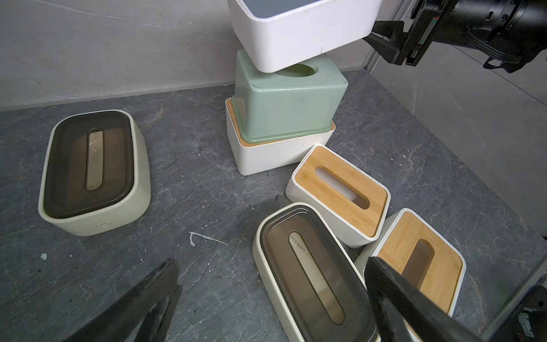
**wrist cam: the white box @ x=285, y=32 above or below the jaws' center line, how far
In meters, please.**
0.114 m up.

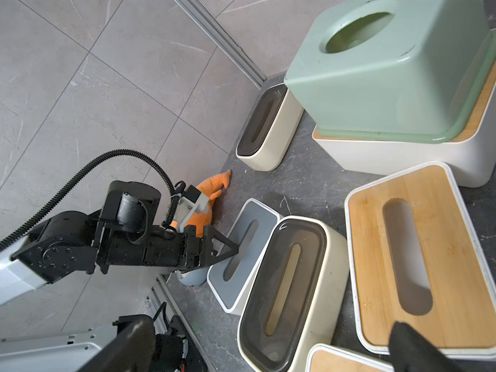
**wrist cam: the plain white box @ x=470, y=155 above or below the jaws' center line, how far
In meters, please.**
0.011 m up.

